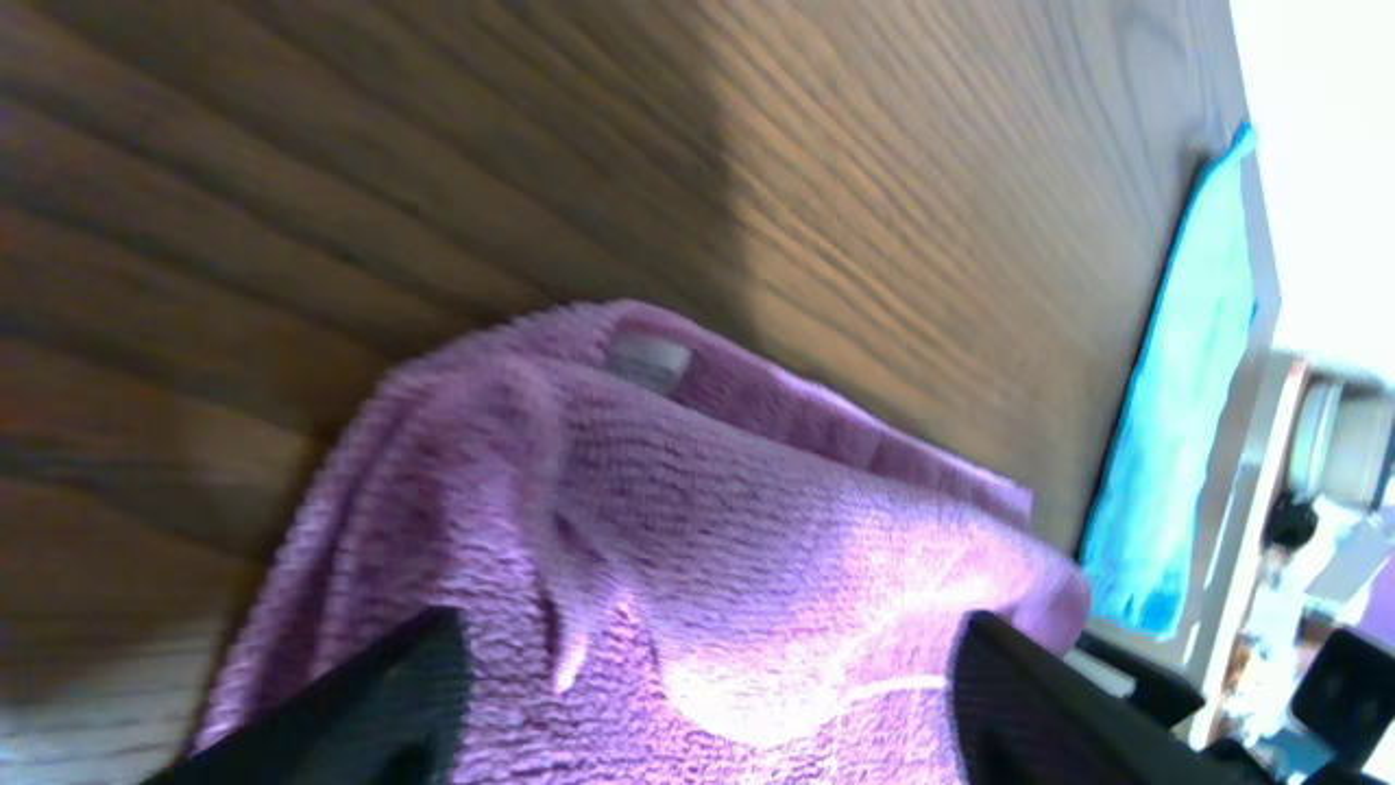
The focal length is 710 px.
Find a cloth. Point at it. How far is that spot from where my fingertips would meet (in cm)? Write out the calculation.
Where the fingertips would meet: at (695, 644), depth ≈ 9.5 cm
Cloth: at (1141, 526), depth ≈ 46.7 cm
Ahead = object depth - fingertip depth = 46.7 - 9.5 = 37.2 cm
Right of the fingertips ≈ 29.2 cm
Down from the fingertips ≈ 5.5 cm
Total distance = √(ahead² + right² + down²) = √(37.2² + 29.2² + 5.5²) = 47.6 cm
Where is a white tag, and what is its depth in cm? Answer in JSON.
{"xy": [646, 358], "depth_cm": 13.7}
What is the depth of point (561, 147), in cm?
12.1
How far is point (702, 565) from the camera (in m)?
0.12
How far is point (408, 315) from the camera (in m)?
0.11
